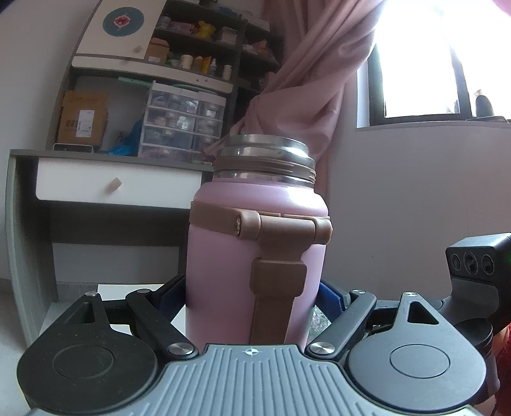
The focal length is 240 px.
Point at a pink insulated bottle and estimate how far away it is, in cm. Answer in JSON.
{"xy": [259, 234], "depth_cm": 8.9}
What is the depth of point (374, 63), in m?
0.832
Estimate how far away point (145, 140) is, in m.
0.900
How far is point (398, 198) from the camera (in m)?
0.705
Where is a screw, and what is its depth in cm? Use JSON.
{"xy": [322, 348], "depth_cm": 6.3}
